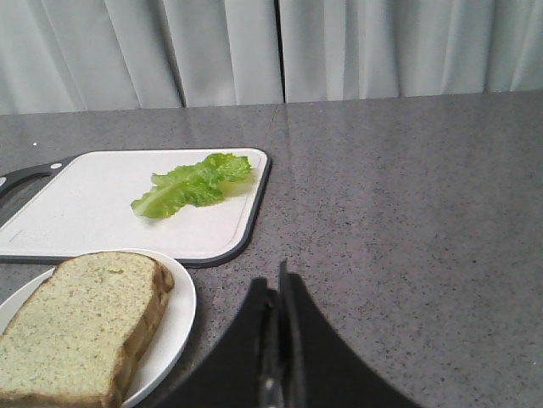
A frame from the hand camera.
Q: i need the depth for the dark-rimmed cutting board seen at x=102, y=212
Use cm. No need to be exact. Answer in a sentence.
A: Relative to the camera, the dark-rimmed cutting board seen at x=102, y=212 sits at a depth of 51 cm.
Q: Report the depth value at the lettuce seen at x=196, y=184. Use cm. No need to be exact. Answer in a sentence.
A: The camera is separated from the lettuce seen at x=196, y=184 by 51 cm.
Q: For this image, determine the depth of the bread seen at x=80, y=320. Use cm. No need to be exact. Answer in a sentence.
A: The camera is separated from the bread seen at x=80, y=320 by 33 cm.
